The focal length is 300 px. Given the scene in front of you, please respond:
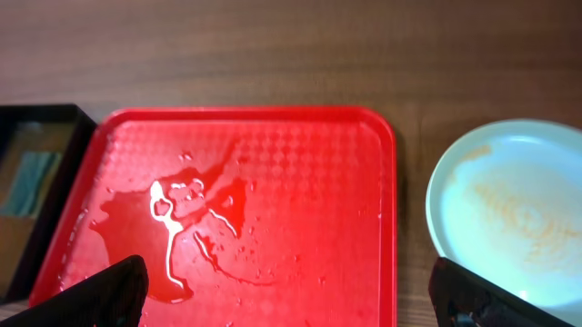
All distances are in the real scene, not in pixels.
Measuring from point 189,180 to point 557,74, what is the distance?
1.481 feet

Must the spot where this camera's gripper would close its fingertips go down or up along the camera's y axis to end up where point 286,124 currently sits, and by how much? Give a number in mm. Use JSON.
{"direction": "up", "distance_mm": 82}

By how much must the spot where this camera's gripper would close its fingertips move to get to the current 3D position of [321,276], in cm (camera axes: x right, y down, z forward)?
(3.4, 8.1, 20.4)

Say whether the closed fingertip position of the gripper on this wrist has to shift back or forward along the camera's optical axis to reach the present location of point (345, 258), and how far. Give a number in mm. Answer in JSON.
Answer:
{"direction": "forward", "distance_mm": 206}

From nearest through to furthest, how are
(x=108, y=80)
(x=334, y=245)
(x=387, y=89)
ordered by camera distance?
(x=334, y=245) < (x=387, y=89) < (x=108, y=80)

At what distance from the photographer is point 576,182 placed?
10.97 inches

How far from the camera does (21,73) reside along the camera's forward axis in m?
0.533

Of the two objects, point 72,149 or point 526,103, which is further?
point 72,149

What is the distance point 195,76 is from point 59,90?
25.3 cm

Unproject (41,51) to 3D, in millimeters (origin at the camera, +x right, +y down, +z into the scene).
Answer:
(-463, -208, 547)

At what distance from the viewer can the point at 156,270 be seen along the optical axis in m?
0.336

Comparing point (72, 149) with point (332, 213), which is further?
point (72, 149)

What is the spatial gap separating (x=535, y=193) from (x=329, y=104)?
0.765ft

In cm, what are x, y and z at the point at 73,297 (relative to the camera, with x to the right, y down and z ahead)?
(-4.8, 3.0, 6.5)

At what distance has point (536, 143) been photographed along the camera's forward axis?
29.3 centimetres

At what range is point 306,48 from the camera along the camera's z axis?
422 mm

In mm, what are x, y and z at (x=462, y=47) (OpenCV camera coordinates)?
(221, -146, 372)

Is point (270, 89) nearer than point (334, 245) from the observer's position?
No

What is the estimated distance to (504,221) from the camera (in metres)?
0.280

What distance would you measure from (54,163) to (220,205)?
24.0 cm

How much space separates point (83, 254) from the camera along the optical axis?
0.363 metres

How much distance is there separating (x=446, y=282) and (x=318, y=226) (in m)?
0.236

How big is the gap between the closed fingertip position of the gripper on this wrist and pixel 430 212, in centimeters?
23.3

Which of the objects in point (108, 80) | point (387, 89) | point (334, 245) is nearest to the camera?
point (334, 245)

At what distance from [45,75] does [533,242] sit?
73.8cm

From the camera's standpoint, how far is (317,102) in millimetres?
383

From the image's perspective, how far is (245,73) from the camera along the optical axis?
426 millimetres
